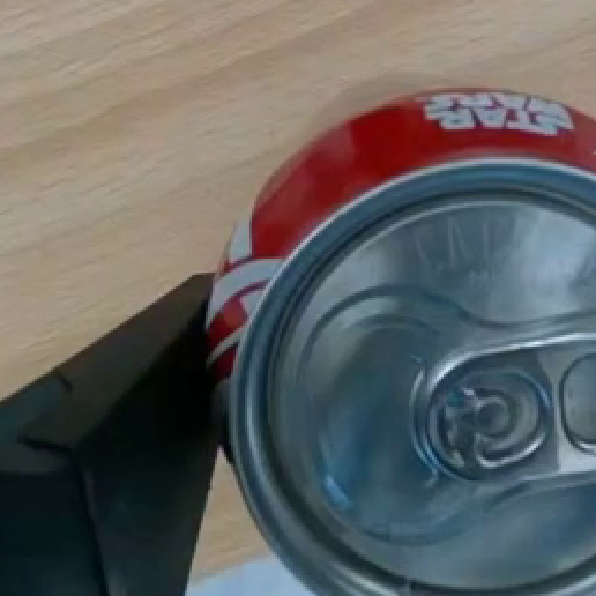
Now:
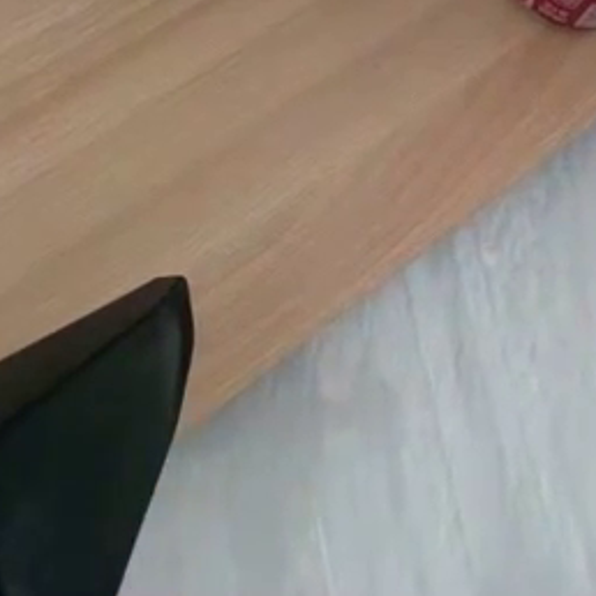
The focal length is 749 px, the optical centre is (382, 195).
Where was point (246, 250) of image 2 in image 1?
hidden
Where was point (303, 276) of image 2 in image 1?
hidden
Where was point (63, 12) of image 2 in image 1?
[150, 5]
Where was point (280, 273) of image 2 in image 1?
hidden
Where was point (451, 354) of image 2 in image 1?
hidden
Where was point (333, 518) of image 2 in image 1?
out of view
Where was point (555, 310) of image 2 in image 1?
out of view
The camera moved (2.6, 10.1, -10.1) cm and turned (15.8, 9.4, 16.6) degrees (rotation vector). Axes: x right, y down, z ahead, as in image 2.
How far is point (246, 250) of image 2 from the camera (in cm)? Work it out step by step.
Same point in image 1: hidden, so can't triangulate
Estimated depth ~ 28.6 cm
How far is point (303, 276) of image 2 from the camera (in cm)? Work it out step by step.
Same point in image 1: hidden, so can't triangulate
Estimated depth ~ 28.6 cm
